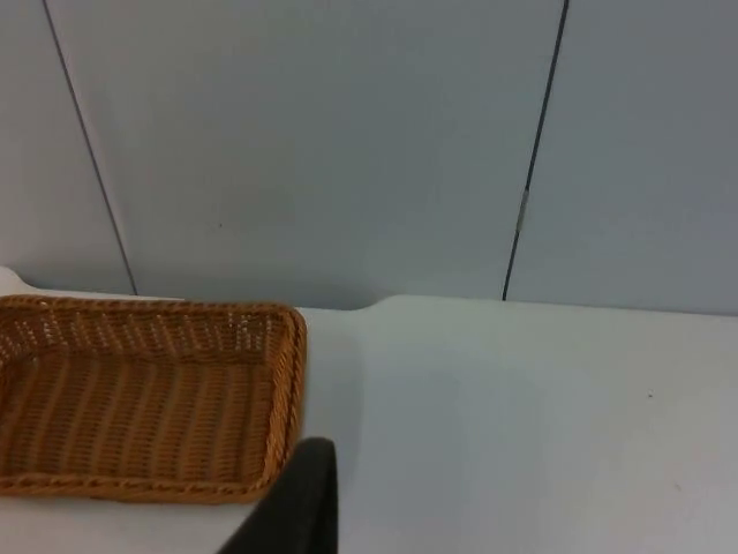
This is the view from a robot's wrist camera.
Measured from the camera, the surface at 336,410 is 642mm away.
Between the surface at 646,89 and the surface at 368,413, the one closer to the camera is the surface at 646,89.
Measured in 3D, the distance from the surface at 655,461 to the surface at 388,322 is 277mm.
The surface at 655,461 sits 605mm from the camera.
The camera sees the surface at 273,92 at a depth of 592mm.
From the look of it, the surface at 246,311 is 636mm from the camera.
The camera depth at the surface at 388,322 is 720mm.
Straight-line distance, the surface at 336,410 to the surface at 368,413: 30mm.
